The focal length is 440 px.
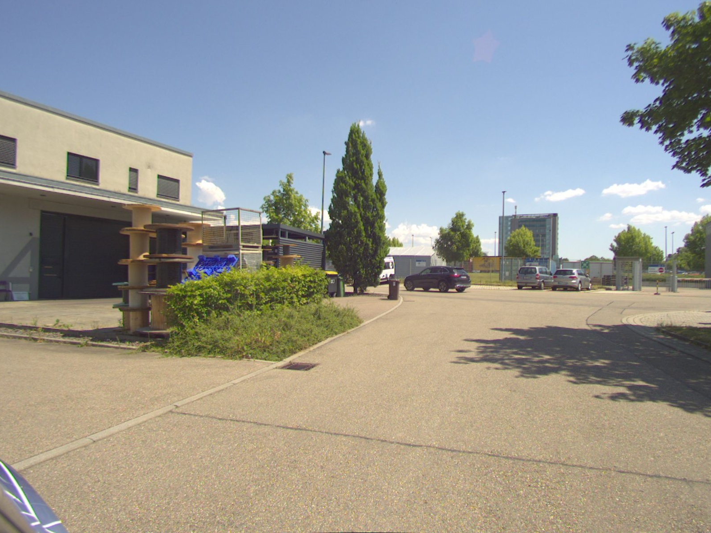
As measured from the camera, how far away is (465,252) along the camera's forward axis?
3703cm

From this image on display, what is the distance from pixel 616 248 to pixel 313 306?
80.8 metres

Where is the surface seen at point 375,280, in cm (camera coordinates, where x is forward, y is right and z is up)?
(2463, 113, -75)

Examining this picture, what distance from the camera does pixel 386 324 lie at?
1238 cm

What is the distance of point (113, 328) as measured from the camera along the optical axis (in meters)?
11.4

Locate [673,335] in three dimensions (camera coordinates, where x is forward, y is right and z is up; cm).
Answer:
(915, 669, -142)

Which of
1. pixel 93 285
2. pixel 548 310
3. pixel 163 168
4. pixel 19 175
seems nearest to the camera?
pixel 548 310

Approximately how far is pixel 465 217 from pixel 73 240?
27.7 m

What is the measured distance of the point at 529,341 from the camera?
895 cm

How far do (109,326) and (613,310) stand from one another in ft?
53.7

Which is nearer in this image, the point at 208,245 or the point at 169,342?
the point at 169,342

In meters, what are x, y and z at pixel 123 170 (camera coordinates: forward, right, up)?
(25.20, -12.98, 5.22)

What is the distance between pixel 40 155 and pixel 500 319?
22060mm

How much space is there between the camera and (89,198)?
811 inches

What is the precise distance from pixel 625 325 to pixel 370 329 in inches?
257

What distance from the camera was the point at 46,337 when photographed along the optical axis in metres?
10.2

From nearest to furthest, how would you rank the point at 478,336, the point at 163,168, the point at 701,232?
the point at 478,336
the point at 163,168
the point at 701,232

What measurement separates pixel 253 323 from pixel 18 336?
6.14 meters

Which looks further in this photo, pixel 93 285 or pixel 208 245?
pixel 93 285

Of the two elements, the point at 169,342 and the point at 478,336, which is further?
the point at 478,336

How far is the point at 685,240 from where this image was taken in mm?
73070

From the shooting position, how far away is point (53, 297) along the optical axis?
73.6 ft

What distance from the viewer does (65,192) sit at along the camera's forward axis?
64.4ft
